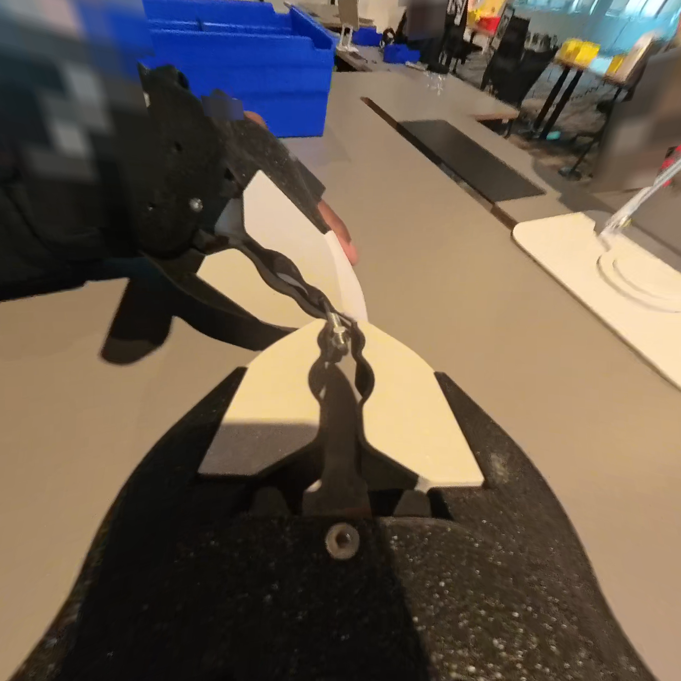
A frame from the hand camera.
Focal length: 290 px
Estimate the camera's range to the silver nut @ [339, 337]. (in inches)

5.5 inches

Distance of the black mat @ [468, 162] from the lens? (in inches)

16.4 inches

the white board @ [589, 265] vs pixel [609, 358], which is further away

The white board @ [589, 265]

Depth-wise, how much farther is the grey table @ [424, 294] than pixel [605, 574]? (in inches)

4.2 inches

